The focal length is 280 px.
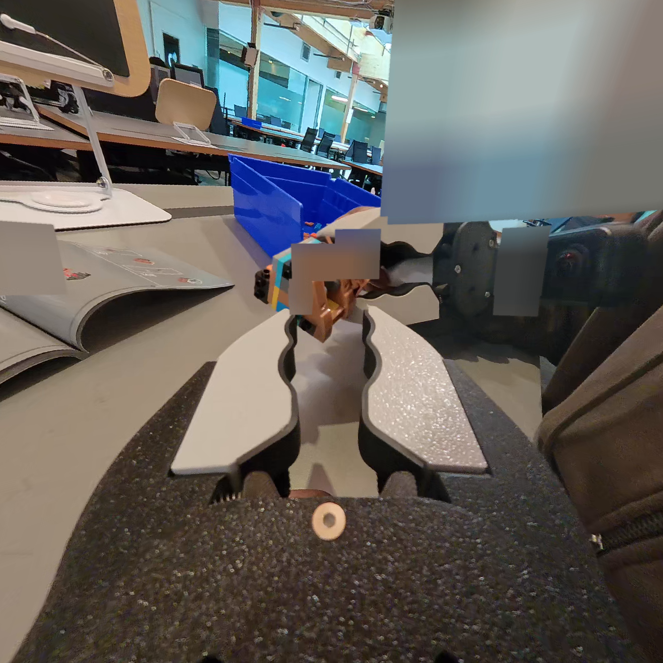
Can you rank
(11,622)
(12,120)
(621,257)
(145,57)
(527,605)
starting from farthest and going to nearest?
(12,120)
(145,57)
(621,257)
(11,622)
(527,605)

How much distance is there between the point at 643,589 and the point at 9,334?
36.6 cm

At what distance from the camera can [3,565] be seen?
0.371ft

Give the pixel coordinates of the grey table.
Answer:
(179, 376)

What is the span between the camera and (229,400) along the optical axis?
0.079 metres

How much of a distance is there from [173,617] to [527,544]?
0.059 metres

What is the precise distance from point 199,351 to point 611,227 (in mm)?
279

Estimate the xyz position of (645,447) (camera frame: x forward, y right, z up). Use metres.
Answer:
(0.151, 0.170, -0.063)

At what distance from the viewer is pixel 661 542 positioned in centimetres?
12.3

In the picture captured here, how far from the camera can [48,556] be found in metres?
0.118

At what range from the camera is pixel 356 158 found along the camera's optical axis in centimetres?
441.0

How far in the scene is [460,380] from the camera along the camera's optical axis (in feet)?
0.279

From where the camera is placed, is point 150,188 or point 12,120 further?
point 12,120

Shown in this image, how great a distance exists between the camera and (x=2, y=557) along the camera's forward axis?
115 millimetres

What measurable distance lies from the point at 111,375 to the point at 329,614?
0.717 ft

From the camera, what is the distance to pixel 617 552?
0.136 meters

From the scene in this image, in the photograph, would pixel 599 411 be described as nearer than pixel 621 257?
No

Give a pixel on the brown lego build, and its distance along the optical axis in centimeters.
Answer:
[324, 305], 13.9 centimeters

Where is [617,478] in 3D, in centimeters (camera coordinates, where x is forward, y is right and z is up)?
(15.6, 16.1, -8.3)
